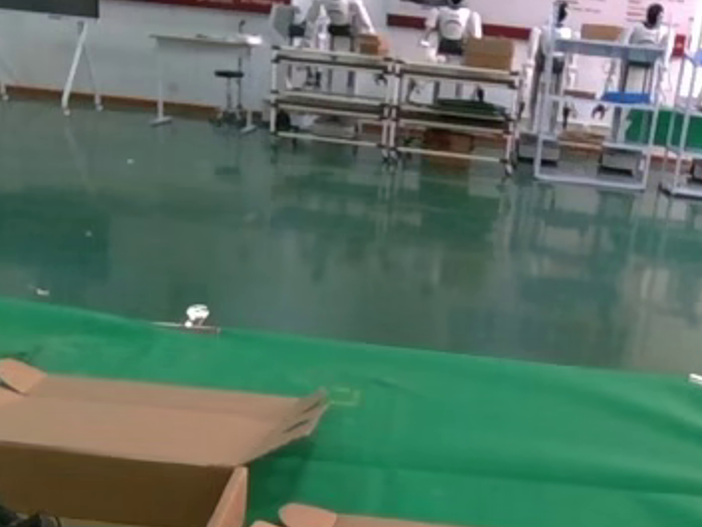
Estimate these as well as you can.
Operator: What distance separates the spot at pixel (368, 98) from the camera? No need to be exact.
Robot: 6.8 m
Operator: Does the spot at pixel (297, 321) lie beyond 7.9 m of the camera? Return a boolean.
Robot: false
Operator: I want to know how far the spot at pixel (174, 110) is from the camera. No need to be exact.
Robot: 7.3 m
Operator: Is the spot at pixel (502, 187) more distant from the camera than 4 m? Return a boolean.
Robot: true
